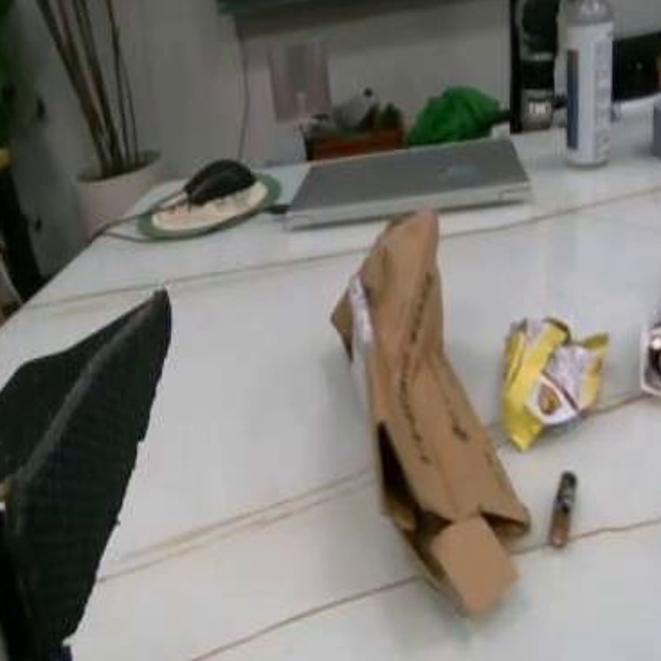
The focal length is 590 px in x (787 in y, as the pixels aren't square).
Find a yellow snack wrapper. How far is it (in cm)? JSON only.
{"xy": [552, 373], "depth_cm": 39.2}
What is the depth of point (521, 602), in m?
0.299
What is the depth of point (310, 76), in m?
1.985
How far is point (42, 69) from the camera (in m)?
2.705
